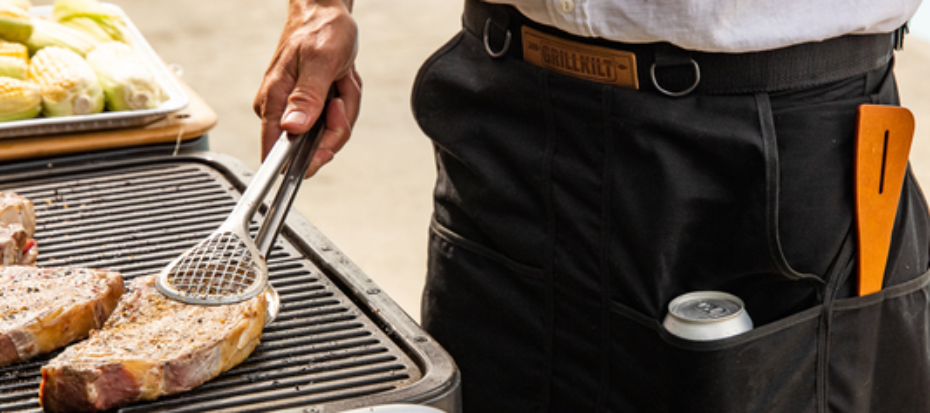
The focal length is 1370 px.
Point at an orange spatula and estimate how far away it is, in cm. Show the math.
Position in the image: (878, 185)
Endpoints: (868, 293), (887, 107)
Span in the image = √((887 − 868)² + (293 − 107)²) = 187 px
Physical span ≈ 15.0 cm
Depth = focal length × physical span / span in the image = 1370 × 15.0 / 187 = 109.9 cm
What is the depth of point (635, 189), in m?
1.122
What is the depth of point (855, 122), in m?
1.077
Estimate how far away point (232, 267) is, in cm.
107.6
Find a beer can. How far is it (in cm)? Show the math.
Position in the image: (707, 316)
Endpoints: (665, 316), (747, 316)
Span in the image = 747 − 665 = 82 px
Physical span ≈ 6.6 cm
Depth = focal length × physical span / span in the image = 1370 × 6.6 / 82 = 110.3 cm
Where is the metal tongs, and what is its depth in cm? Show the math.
Position in the image: (232, 239)
Endpoints: (196, 304), (325, 108)
Span in the image = √((325 − 196)² + (304 − 108)²) = 235 px
Physical span ≈ 18.3 cm
Depth = focal length × physical span / span in the image = 1370 × 18.3 / 235 = 106.7 cm
